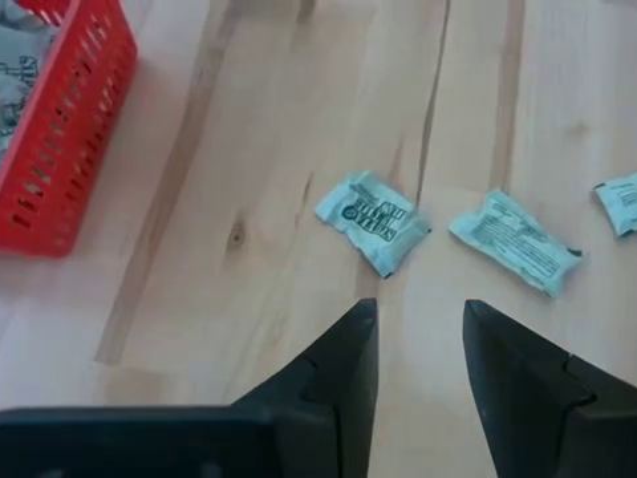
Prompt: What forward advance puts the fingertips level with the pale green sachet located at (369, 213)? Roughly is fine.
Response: 10 cm more.

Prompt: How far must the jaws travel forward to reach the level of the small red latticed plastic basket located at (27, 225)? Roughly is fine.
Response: Looks like 7 cm.

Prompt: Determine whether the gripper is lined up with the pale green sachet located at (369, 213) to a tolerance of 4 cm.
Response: Yes

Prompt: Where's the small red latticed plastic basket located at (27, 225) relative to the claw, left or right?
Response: Hmm, left.

